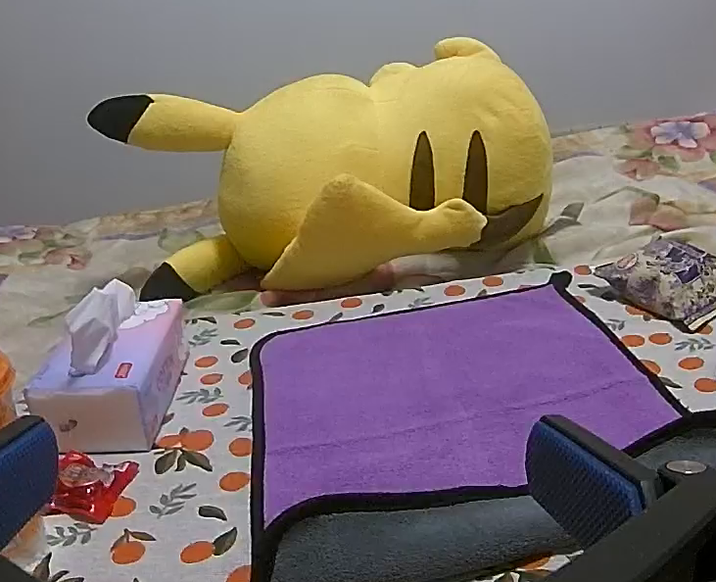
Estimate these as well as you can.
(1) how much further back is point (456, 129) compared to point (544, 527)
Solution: approximately 0.401 meters
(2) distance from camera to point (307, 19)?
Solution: approximately 1.720 meters
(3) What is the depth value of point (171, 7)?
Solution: approximately 1.667 meters
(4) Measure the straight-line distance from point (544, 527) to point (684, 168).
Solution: approximately 0.827 meters
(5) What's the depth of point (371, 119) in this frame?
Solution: approximately 0.788 meters
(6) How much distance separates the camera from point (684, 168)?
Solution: approximately 1.027 meters
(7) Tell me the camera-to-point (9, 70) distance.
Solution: approximately 1.669 meters
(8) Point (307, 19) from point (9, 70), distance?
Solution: approximately 0.785 meters
